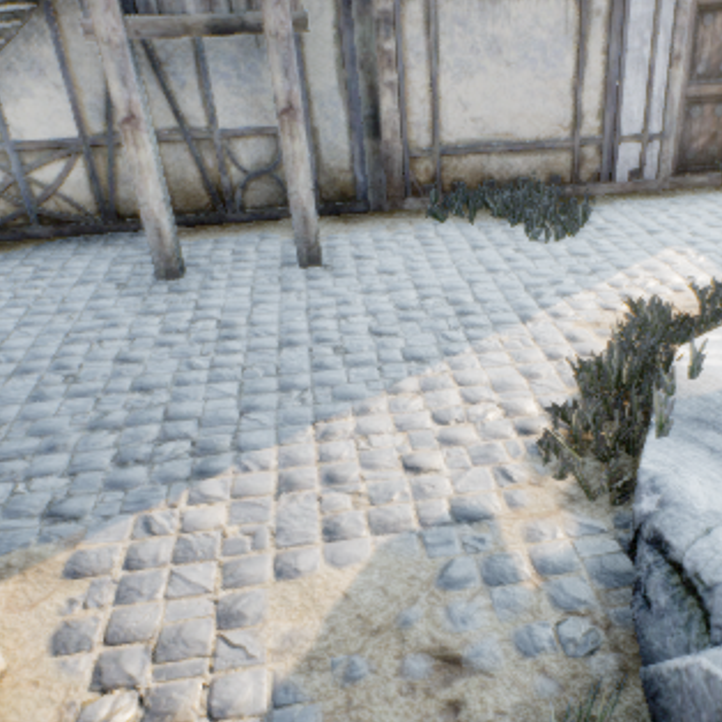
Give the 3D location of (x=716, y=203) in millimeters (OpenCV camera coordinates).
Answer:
(4432, -1933, 8836)

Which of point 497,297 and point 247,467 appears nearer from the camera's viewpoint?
point 247,467

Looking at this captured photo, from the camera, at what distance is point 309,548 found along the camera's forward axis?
3779 mm

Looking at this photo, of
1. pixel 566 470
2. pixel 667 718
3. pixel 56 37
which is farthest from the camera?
pixel 56 37

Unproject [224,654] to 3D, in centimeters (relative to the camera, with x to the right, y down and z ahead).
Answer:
(-58, 129, 320)

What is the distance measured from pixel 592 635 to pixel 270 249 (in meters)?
6.20

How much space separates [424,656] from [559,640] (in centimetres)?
60

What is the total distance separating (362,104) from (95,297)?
377cm

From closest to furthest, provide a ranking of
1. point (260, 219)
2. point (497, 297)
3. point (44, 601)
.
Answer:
1. point (44, 601)
2. point (497, 297)
3. point (260, 219)

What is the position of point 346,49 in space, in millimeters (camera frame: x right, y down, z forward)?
(-94, -3416, 8660)

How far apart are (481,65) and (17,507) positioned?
704 centimetres

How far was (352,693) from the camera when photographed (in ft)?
9.59

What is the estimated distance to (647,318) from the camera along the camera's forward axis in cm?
549

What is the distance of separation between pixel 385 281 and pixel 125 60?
286 centimetres

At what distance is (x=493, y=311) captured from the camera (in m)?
6.36

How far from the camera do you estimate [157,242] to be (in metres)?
7.56

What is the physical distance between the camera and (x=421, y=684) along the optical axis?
292 centimetres

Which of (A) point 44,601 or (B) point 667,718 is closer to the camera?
(B) point 667,718

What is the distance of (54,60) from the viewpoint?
8602 millimetres

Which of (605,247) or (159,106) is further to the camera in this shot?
(159,106)

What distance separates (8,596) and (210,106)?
646 centimetres

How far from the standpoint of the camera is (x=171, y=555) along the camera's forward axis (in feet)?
12.6

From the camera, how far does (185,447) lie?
4806mm
